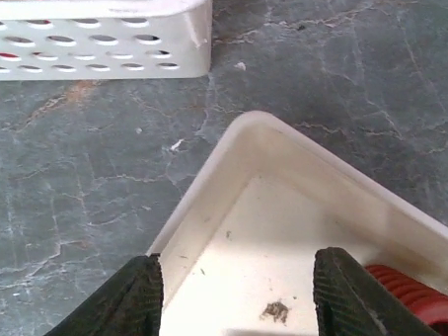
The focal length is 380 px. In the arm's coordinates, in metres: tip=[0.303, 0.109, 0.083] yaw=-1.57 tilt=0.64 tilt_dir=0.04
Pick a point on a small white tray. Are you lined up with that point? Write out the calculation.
Small white tray: pixel (272, 200)
Spot straight below the gripper: (237, 245)
Error right in the image: about 0.016 m
Error up in the image: about 0.019 m
Image right, in the arm's axes = (cos(yaw), sin(yaw)) = (cos(-1.57), sin(-1.57)) = (0.001, -1.000)
Image up, in the arm's axes = (-sin(yaw), cos(yaw)) = (1.000, 0.001)
Move = error right * image right + error up * image up = 0.016 * (0.001, -1.000) + 0.019 * (1.000, 0.001) = (0.019, -0.016) m
New position = tip + move = (0.303, 0.109) + (0.019, -0.016) = (0.322, 0.093) m
Distance to move = sqrt(0.019^2 + (-0.016)^2) = 0.025 m
Lined up (within 0.02 m)? 0.025 >= 0.02, so no
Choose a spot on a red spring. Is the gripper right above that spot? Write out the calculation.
Red spring: pixel (446, 314)
Spot straight below the gripper: (237, 245)
Error right in the image: about 0.060 m
Error up in the image: about -0.015 m
Image right, in the arm's axes = (cos(yaw), sin(yaw)) = (cos(-1.57), sin(-1.57)) = (0.001, -1.000)
Image up, in the arm's axes = (-sin(yaw), cos(yaw)) = (1.000, 0.001)
Move = error right * image right + error up * image up = 0.060 * (0.001, -1.000) + (-0.015) * (1.000, 0.001) = (-0.015, -0.060) m
New position = tip + move = (0.303, 0.109) + (-0.015, -0.060) = (0.288, 0.049) m
Distance to move = sqrt((-0.015)^2 + (-0.060)^2) = 0.062 m
Lined up (within 0.02 m)? 0.062 >= 0.02, so no
